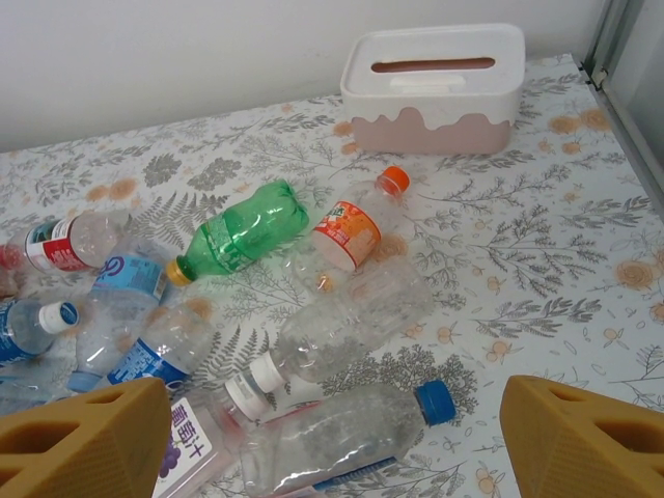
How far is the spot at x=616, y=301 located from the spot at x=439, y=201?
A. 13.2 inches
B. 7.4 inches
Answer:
B
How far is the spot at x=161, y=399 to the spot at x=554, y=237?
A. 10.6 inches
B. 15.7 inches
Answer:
B
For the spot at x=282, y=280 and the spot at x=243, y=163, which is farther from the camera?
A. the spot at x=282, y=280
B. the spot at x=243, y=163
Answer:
B
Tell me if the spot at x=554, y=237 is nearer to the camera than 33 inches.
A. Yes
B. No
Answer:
A
